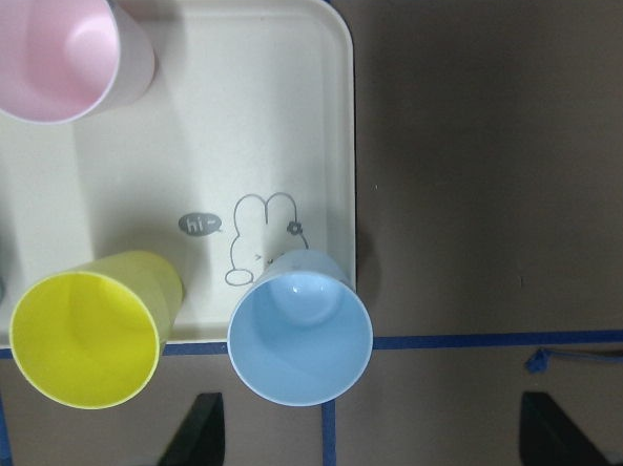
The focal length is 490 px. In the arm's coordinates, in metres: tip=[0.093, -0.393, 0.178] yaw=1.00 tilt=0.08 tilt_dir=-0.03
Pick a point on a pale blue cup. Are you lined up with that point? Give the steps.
Pale blue cup: pixel (299, 325)
Spot straight below the gripper: (354, 296)
Gap right in the image ≈ -0.035 m
Gap up in the image ≈ -0.042 m
Image right, in the arm's axes = (cos(yaw), sin(yaw)) = (cos(1.00), sin(1.00)) = (0.540, 0.841)
Image up, in the arm's axes = (-sin(yaw), cos(yaw)) = (-0.841, 0.540)
Move = gap right × image right + gap up × image up = -0.035 × (0.540, 0.841) + (-0.042) × (-0.841, 0.540) = (0.016, -0.052) m
Target = tip + move = (0.093, -0.393) + (0.016, -0.052) = (0.109, -0.445) m
Length of the move = √(0.016² + (-0.052)²) = 0.054 m
Lined up (within 0.02 m)? 0.054 ≥ 0.02, so no
